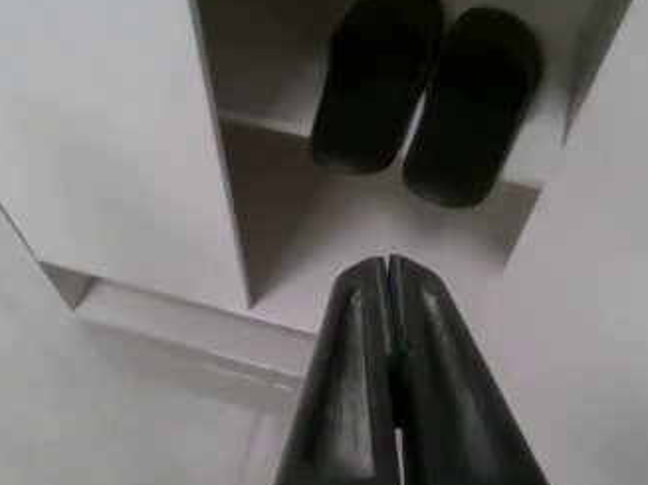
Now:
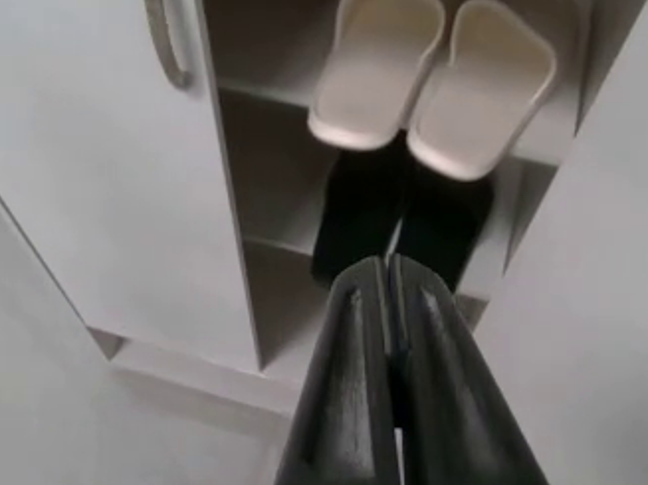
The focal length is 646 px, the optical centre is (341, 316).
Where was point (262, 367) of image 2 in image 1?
[252, 304]
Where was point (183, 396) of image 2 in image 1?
[157, 355]
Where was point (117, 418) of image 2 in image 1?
[80, 379]
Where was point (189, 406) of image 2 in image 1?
[164, 366]
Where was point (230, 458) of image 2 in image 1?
[213, 423]
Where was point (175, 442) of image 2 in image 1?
[147, 406]
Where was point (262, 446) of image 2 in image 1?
[250, 409]
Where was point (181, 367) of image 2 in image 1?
[155, 322]
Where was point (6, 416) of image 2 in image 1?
out of view
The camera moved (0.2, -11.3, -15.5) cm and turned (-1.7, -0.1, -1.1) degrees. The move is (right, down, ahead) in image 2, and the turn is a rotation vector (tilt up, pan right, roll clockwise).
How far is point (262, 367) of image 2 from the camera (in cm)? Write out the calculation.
Match in image 1: (252, 304)
Lens distortion: small
Corrected for the turn = (252, 304) rotated by (1.7, 0.1, 1.1) degrees = (253, 283)
Disparity in y = 283 - 367 = -84 px
Pixels from centre = 283 - 316 = -33 px
Depth = (focal length * move down - pixels from centre * move ahead) / disparity = (646 * (-11.3) - (-33) * (-15.5)) / (-84) = (-7299.8 - 511.5) / (-84) = -7811.3 / (-84) = 93.0 cm
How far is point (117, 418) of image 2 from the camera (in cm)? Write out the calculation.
Match in image 1: (80, 379)
Lens distortion: small
Corrected for the turn = (80, 379) rotated by (1.7, 0.1, 1.1) degrees = (81, 355)
Disparity in y = 355 - 418 = -63 px
Pixels from centre = 355 - 316 = 39 px
Depth = (focal length * move down - pixels from centre * move ahead) / disparity = (646 * (-11.3) - 39 * (-15.5)) / (-63) = (-7299.8 - (-604.5)) / (-63) = -6695.3 / (-63) = 106.3 cm
